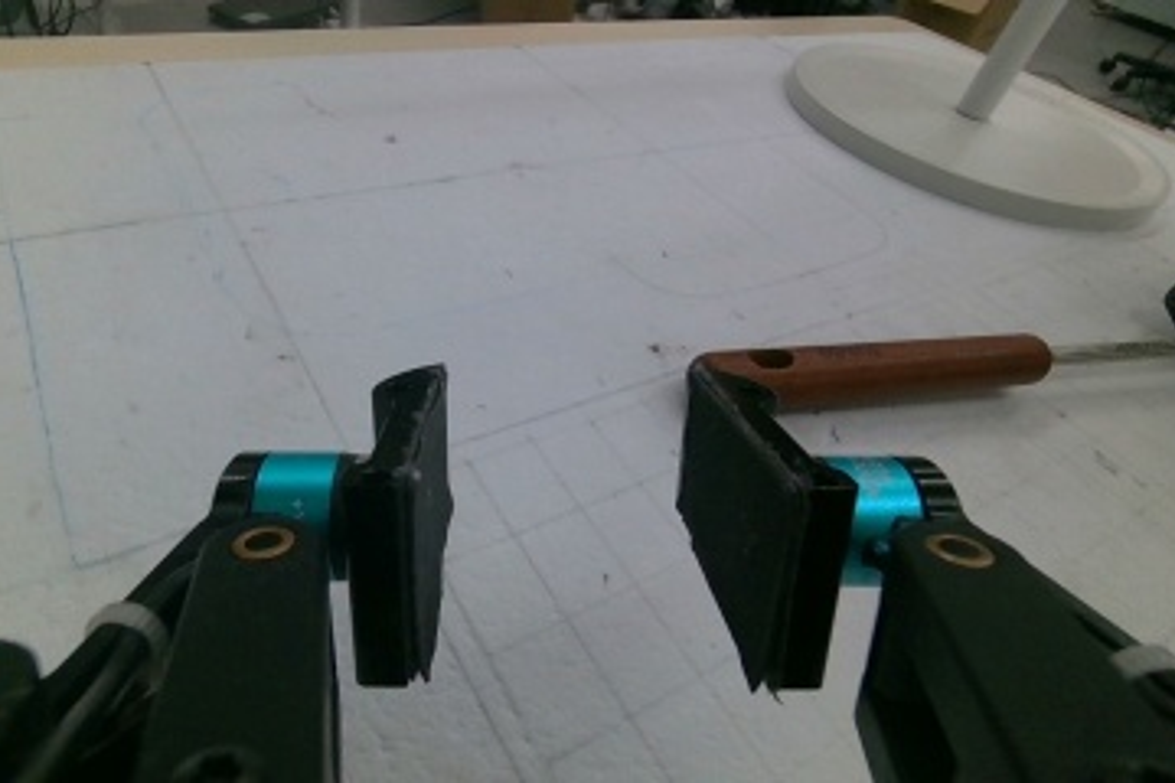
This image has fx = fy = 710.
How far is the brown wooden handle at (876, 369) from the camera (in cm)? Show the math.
Physical size ≈ 1.7 cm
Edge pixels: (875, 345), (878, 400)
Apparent size = √((878 − 875)² + (400 − 345)²) = 55 px
Depth = focal length × physical size / apparent size = 710 × 1.7 / 55 = 21.9 cm
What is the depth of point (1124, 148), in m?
0.410
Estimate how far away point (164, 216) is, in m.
0.243
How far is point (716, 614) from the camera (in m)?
0.165
